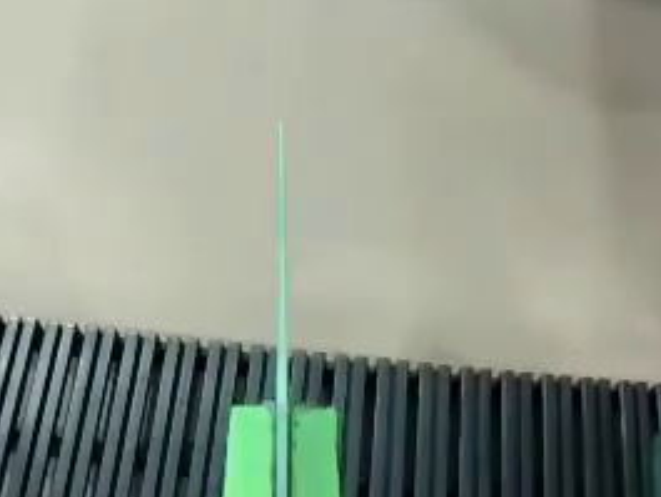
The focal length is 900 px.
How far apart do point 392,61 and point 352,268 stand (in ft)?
0.390

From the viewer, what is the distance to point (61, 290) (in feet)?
1.181

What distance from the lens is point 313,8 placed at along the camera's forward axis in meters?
0.450

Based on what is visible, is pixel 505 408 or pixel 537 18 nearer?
pixel 505 408

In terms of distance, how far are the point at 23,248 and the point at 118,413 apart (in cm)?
9.8

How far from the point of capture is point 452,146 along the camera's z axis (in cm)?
41.2

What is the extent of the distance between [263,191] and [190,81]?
0.072 meters

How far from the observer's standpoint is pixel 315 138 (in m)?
0.408

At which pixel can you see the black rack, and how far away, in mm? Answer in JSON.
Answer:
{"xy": [43, 435], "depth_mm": 306}

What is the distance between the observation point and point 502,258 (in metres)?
0.384

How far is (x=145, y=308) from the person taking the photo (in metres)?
0.359

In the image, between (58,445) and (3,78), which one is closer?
(58,445)

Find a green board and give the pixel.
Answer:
(280, 320)

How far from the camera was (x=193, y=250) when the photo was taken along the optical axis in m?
0.374

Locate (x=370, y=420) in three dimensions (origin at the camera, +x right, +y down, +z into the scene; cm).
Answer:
(1.5, 6.3, 32.4)

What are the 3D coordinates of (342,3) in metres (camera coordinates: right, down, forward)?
(0.007, -0.127, 0.452)

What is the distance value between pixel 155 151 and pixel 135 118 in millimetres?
21

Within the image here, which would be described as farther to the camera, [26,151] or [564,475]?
[26,151]

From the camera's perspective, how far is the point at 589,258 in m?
0.387
